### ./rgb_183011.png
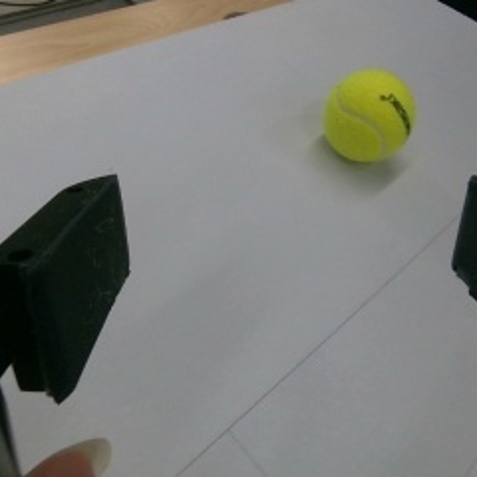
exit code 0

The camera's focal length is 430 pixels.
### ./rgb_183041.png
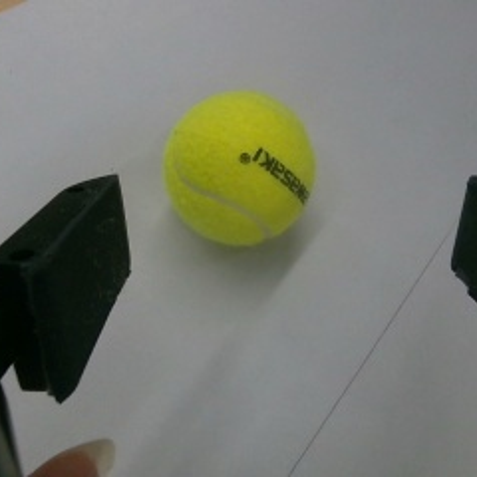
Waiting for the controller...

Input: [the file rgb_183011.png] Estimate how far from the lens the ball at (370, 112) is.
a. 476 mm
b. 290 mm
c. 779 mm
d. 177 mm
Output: b
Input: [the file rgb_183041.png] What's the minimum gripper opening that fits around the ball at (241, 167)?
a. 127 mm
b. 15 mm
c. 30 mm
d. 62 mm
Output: d
